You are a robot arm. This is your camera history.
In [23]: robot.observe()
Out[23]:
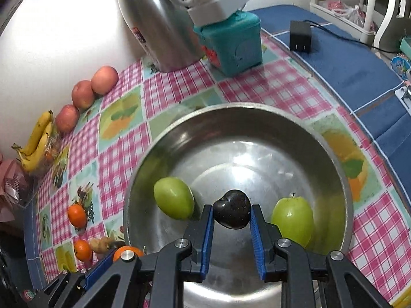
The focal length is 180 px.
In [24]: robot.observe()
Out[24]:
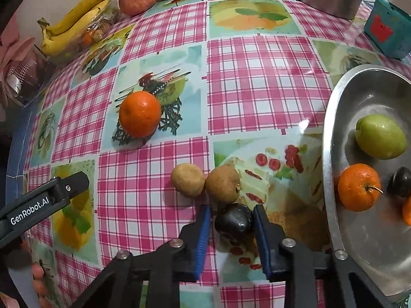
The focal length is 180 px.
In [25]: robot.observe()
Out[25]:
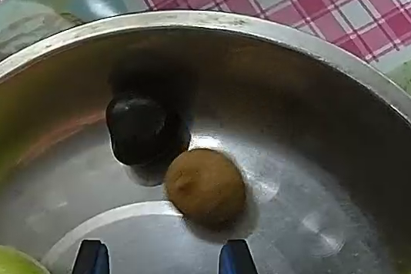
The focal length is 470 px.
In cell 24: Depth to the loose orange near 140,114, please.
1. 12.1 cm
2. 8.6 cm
1
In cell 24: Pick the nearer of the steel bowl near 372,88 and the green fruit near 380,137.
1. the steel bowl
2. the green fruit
2
